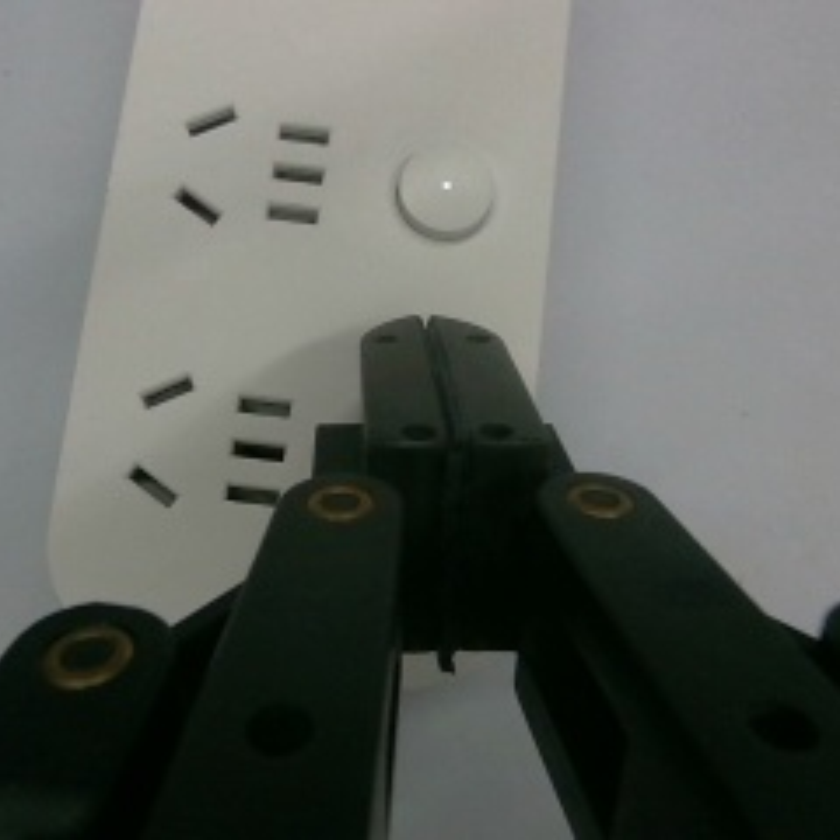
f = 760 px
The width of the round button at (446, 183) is 1.5 cm.
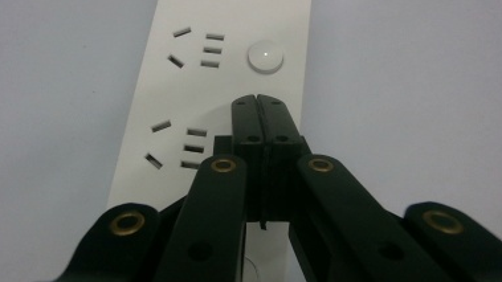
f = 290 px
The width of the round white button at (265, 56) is 1.4 cm.
